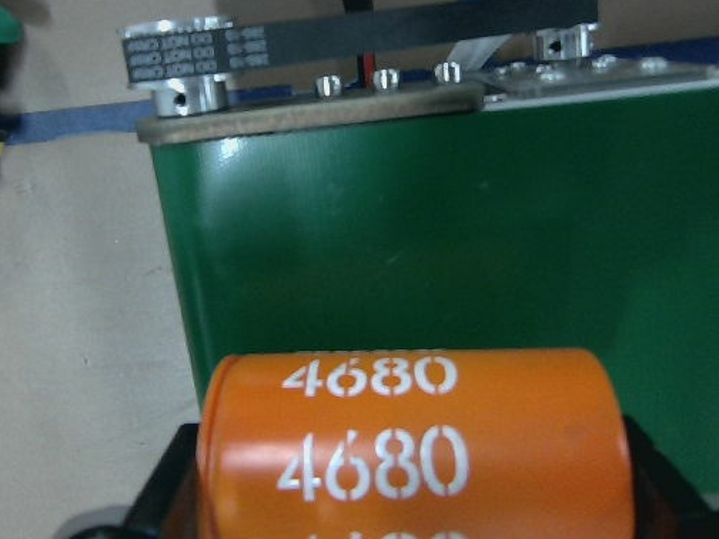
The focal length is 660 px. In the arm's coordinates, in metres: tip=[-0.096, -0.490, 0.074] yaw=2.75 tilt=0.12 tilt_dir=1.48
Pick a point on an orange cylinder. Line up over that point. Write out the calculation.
Orange cylinder: at (393, 445)
Spot straight below the gripper: (375, 307)
Error right in the image ≈ -0.004 m
Error up in the image ≈ 0.019 m (measured parallel to the ground, though from here the point appears below the landing spot)
Image right, in the arm's axes = (cos(yaw), sin(yaw)) = (cos(2.75), sin(2.75)) = (-0.924, 0.382)
Image up, in the arm's axes = (-sin(yaw), cos(yaw)) = (-0.382, -0.924)
Move = error right · image right + error up · image up = -0.004 · (-0.924, 0.382) + 0.019 · (-0.382, -0.924) = (-0.004, -0.019) m
New position = tip + move = (-0.096, -0.490) + (-0.004, -0.019) = (-0.100, -0.509) m
Distance to move = √((-0.004)² + (-0.019)²) = 0.019 m
Lined up already (within 0.02 m)? 0.019 < 0.02, so yes
